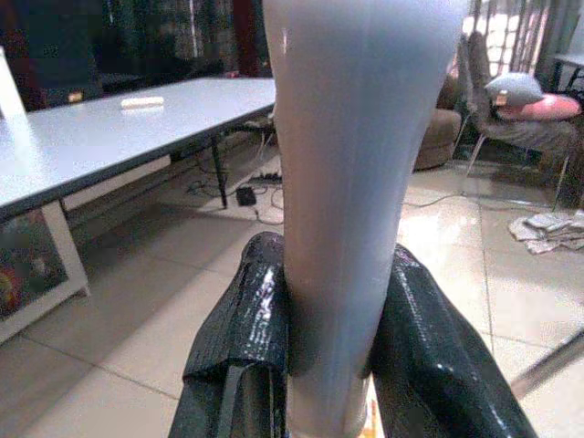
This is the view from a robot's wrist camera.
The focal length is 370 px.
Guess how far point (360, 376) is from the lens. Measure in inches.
Looks like 3 inches.

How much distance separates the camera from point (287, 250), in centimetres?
7 centimetres from the camera.

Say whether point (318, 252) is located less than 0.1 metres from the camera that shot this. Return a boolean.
true

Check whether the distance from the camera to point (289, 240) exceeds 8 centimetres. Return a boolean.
false

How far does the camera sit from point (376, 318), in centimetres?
Roughly 7 centimetres from the viewpoint.

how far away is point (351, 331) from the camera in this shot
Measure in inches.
Around 3 inches.

